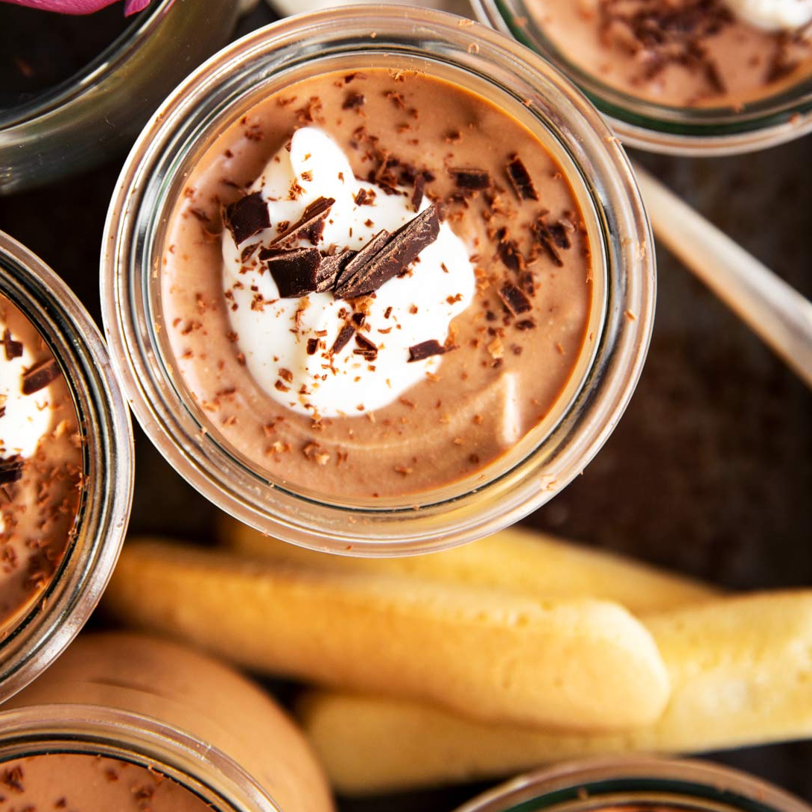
- length of the chocolate flake on cream near (391, 255): 18 millimetres
- required jaw opening for the chocolate flake on cream near (391, 255): 5 millimetres
- width across the dessert jar with cream topping near (375, 281): 81 millimetres
